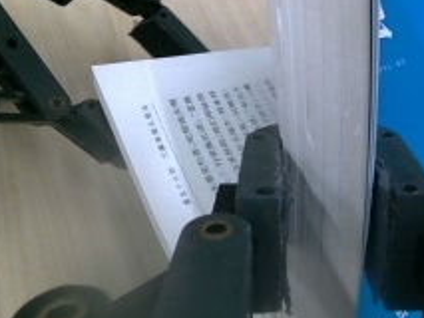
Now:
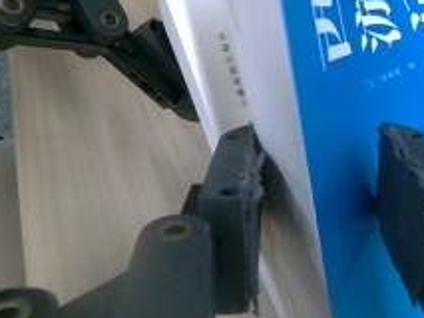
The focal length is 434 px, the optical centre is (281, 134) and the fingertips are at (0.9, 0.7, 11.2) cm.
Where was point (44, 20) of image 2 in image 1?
[4, 103]
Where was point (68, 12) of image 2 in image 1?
[23, 98]
